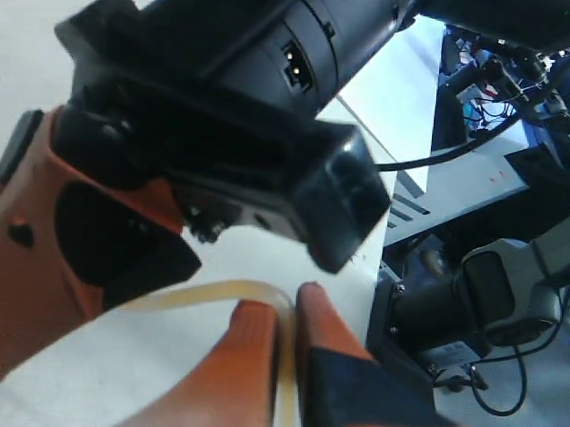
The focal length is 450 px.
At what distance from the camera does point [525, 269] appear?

496mm

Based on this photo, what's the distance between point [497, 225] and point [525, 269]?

2241mm

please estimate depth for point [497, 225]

2535mm

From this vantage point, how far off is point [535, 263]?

490mm

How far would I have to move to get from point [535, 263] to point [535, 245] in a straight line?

20mm

